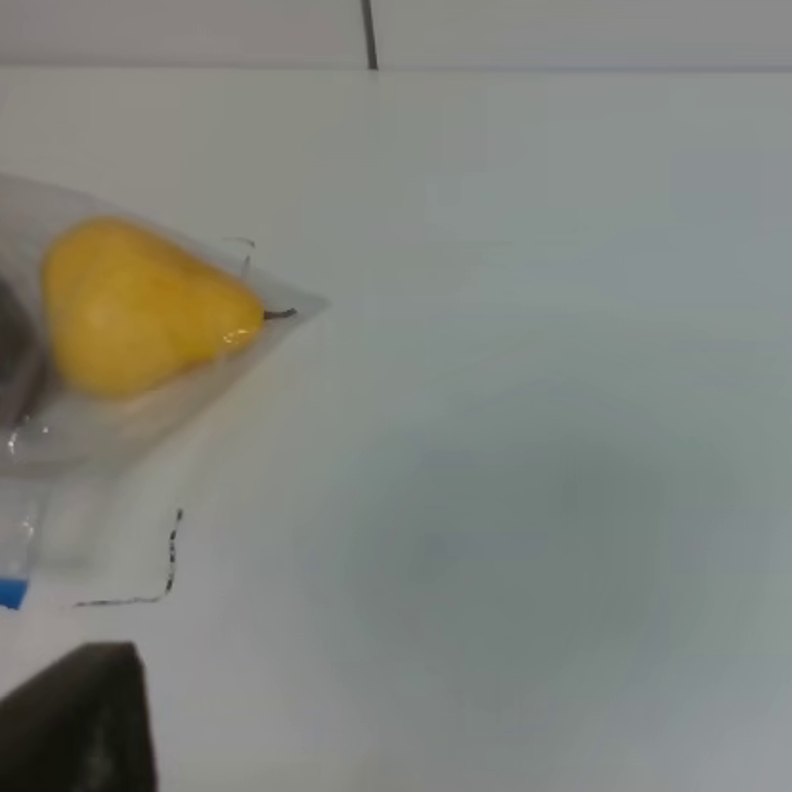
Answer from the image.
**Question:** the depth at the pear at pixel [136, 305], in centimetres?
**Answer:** around 49.5 cm

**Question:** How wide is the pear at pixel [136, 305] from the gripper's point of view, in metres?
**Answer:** around 0.075 m

